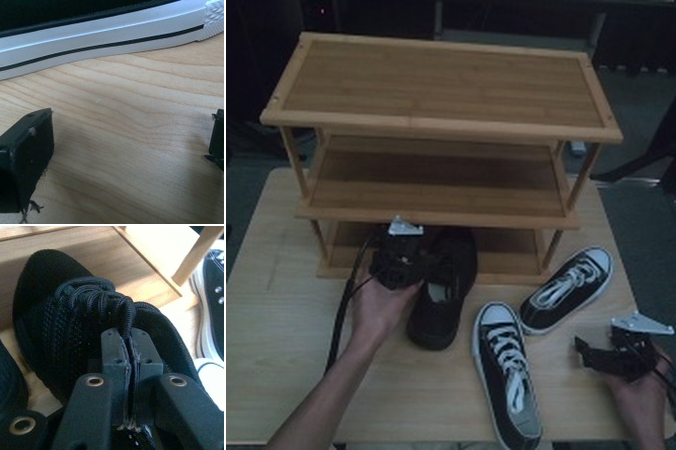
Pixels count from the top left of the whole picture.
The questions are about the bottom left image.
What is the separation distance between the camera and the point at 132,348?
0.093 meters

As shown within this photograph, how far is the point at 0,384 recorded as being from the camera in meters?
0.138

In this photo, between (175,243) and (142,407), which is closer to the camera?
(142,407)

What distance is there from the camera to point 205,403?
0.062 metres

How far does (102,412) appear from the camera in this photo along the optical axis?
5.9 centimetres

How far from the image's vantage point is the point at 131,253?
13.72 inches

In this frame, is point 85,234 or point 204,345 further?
point 85,234

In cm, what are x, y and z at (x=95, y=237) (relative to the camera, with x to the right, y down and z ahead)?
(-2.6, -15.7, 34.5)

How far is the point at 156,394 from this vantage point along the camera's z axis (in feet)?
0.250

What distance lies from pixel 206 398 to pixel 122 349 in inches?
1.46

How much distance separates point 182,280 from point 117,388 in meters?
0.280

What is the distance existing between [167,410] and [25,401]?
0.460 ft

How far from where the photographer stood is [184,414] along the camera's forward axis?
5.8 centimetres

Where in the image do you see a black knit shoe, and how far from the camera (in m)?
(60,319), 0.146 m

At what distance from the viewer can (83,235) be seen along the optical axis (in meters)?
0.339

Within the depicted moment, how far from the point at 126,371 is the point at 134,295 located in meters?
0.234

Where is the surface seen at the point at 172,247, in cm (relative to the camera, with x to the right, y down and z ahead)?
(10.8, -16.1, 39.8)

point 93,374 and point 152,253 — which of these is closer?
point 93,374
